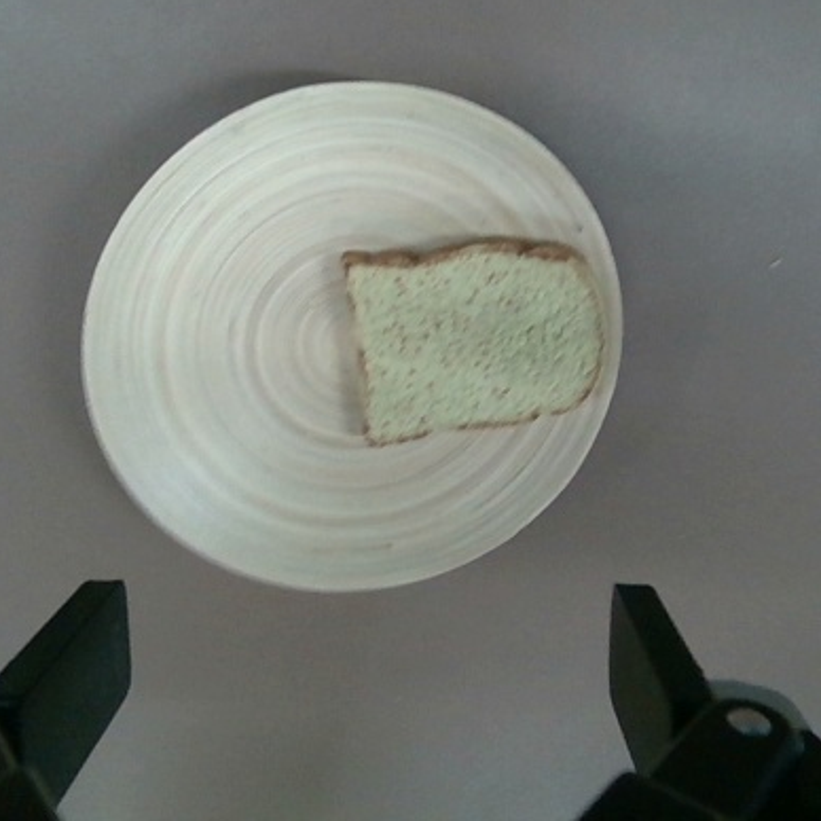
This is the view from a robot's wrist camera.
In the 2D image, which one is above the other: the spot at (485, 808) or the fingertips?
In the 2D image, the fingertips are above the spot at (485, 808).
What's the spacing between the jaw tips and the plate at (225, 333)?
Distance is 326 mm.
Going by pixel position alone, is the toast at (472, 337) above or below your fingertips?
The toast at (472, 337) appears above the fingertips in the picture.
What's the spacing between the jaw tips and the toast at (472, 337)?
Distance is 320 mm.
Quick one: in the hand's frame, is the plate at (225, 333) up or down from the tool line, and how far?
It's 29 mm up in the gripper's frame.
